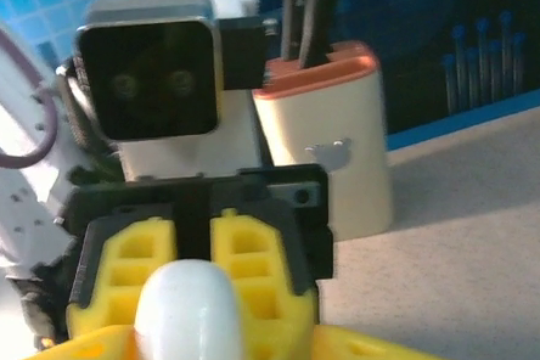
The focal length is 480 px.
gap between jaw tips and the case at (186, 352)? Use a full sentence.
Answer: The gap from the gripper tips to the case at (186, 352) is around 16 mm.
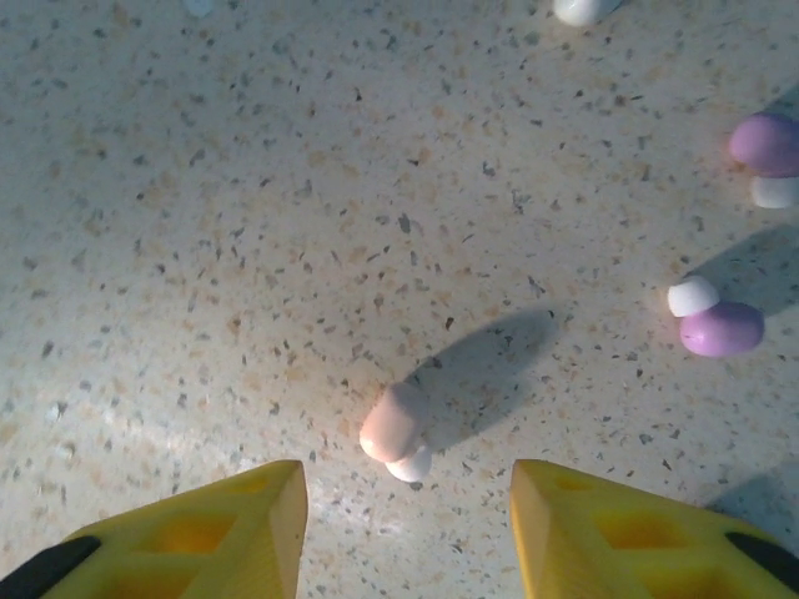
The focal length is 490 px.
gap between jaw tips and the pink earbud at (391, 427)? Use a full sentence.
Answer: The gap from the gripper tips to the pink earbud at (391, 427) is around 38 mm.
